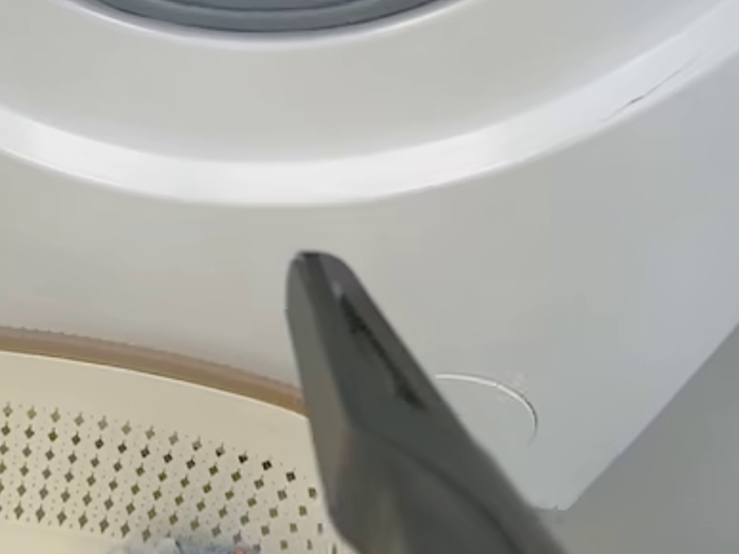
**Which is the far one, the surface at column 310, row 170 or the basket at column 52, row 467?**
the basket at column 52, row 467

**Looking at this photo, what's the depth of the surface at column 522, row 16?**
39 cm

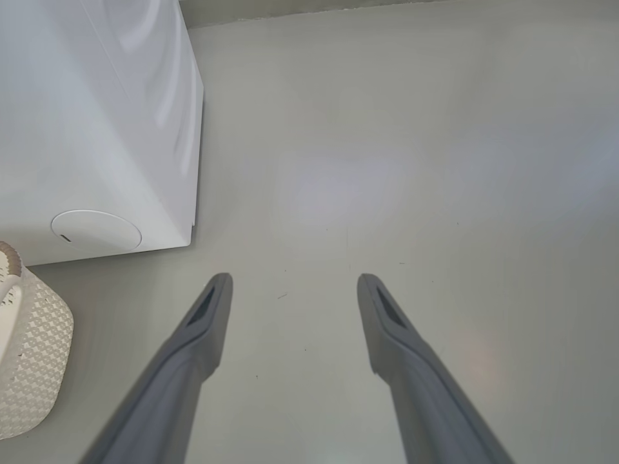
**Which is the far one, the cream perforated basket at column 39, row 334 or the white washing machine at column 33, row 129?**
the cream perforated basket

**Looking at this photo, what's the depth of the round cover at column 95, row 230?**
39 cm

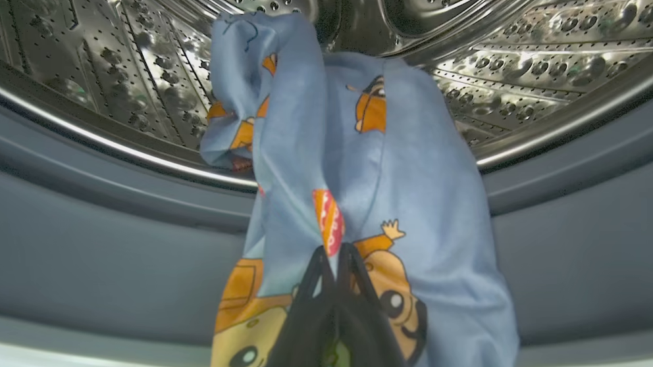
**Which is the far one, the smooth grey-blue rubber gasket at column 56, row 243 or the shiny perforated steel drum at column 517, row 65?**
the shiny perforated steel drum

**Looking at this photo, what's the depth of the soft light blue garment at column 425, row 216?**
10 cm

